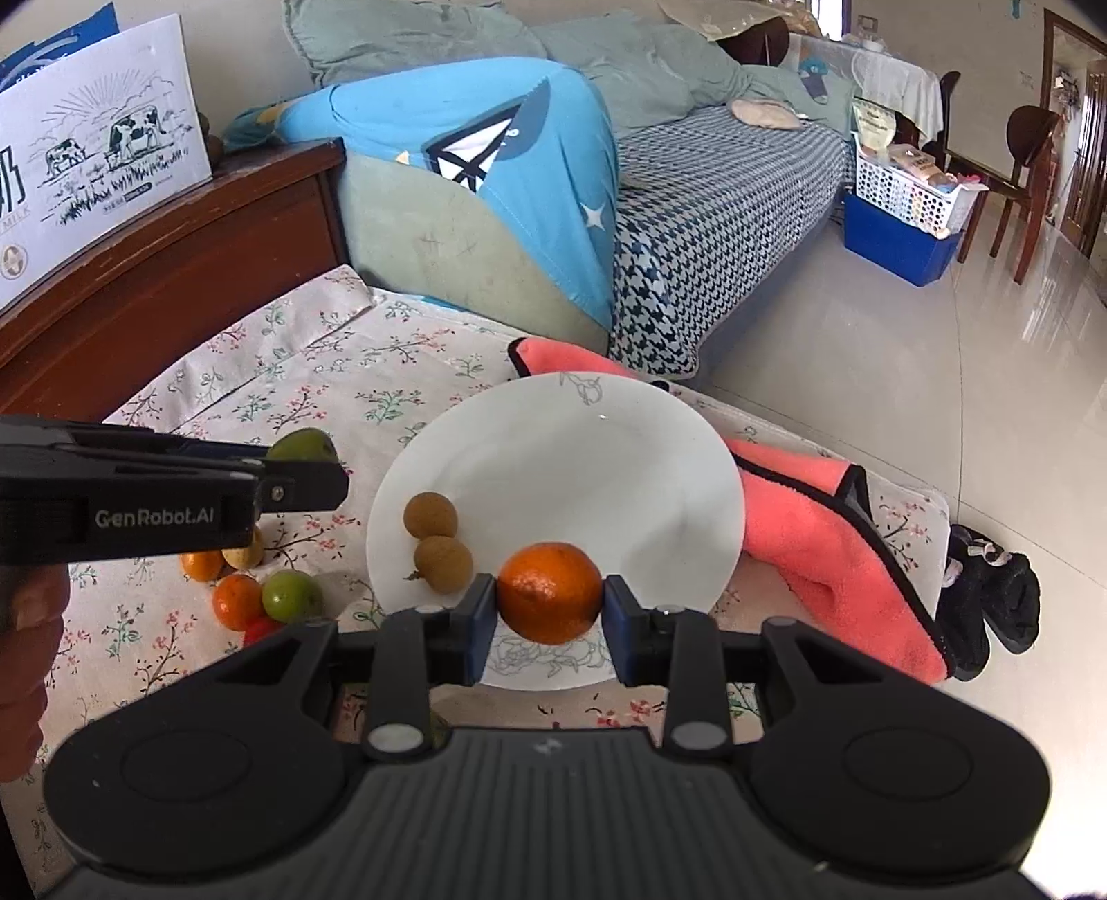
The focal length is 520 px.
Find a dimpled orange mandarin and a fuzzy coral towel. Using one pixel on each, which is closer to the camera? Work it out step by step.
Dimpled orange mandarin: pixel (551, 592), depth ~ 12.8 cm
Fuzzy coral towel: pixel (817, 527), depth ~ 22.6 cm
Compare the depths: 12.8 < 22.6
Closer to the camera: dimpled orange mandarin
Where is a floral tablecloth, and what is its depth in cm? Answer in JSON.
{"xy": [305, 402], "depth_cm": 38.5}
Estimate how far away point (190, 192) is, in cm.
36.7
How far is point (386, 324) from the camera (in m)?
0.469
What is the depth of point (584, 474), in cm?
29.6
